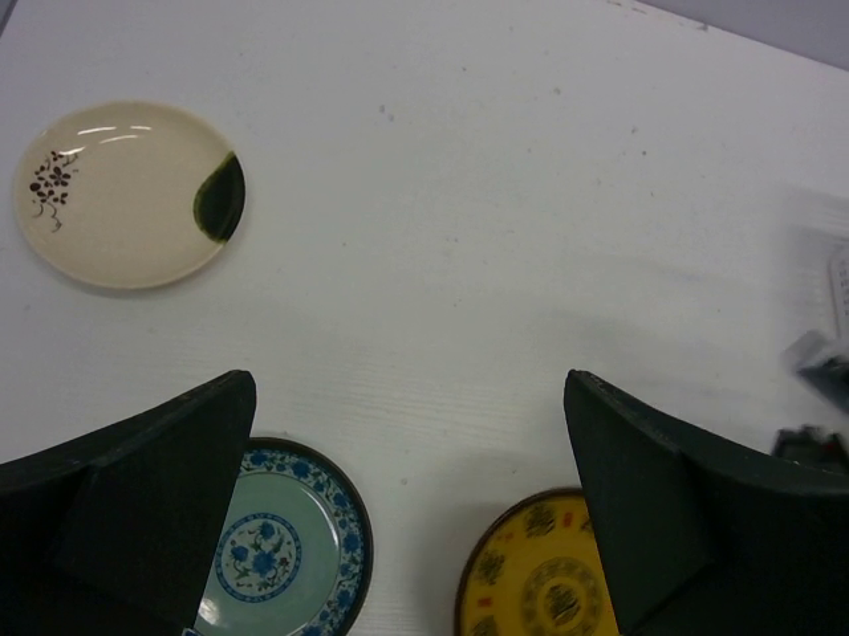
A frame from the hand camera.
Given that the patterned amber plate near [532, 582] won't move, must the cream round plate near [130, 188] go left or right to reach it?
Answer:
right
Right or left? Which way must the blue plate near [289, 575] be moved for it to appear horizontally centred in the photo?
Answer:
right
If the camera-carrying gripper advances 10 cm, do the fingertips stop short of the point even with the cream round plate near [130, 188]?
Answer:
yes
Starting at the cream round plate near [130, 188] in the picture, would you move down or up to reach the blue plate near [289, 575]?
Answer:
down
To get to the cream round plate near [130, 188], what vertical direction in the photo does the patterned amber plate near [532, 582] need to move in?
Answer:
up
